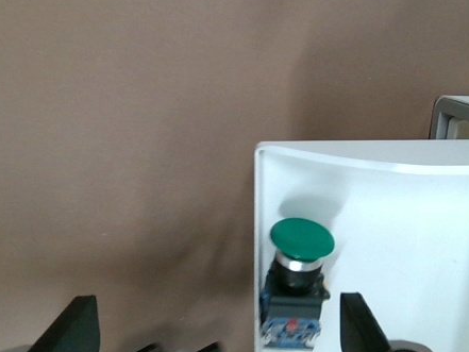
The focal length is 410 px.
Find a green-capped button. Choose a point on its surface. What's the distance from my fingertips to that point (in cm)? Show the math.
Where the fingertips would meet: at (219, 301), depth ~ 16.4 cm
Green-capped button: at (299, 237), depth ~ 23.8 cm
Forward = object depth - fingertip depth = 23.8 - 16.4 = 7.4 cm
Right of the fingertips ~ 4.2 cm
Down from the fingertips ~ -1.0 cm
Straight-line distance = sqrt(forward**2 + right**2 + down**2) = sqrt(7.4**2 + 4.2**2 + (-1.0)**2) = 8.6 cm
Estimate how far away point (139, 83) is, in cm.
31.3
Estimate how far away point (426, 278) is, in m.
0.27
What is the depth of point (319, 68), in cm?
31.2
